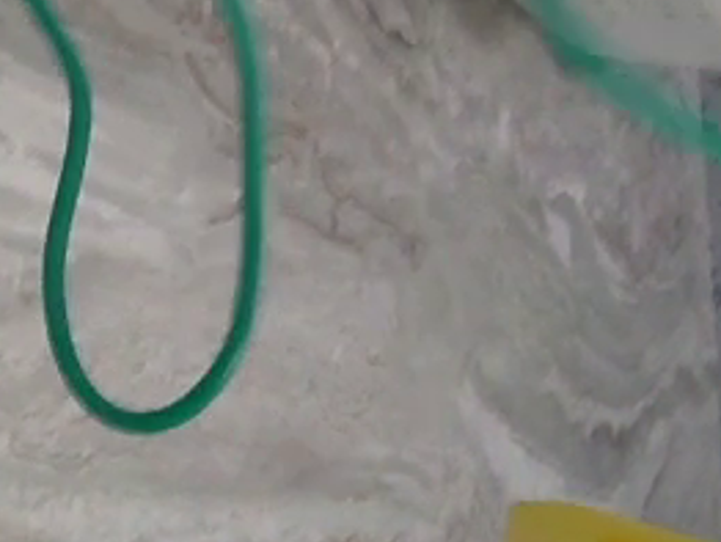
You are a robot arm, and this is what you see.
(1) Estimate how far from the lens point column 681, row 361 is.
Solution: 0.660 m.
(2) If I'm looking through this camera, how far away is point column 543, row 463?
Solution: 0.503 m.
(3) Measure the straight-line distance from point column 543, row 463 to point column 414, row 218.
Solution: 0.145 m.
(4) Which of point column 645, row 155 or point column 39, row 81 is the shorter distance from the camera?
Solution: Point column 39, row 81.
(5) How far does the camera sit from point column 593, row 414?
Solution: 0.553 m.
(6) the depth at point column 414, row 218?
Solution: 0.420 m.
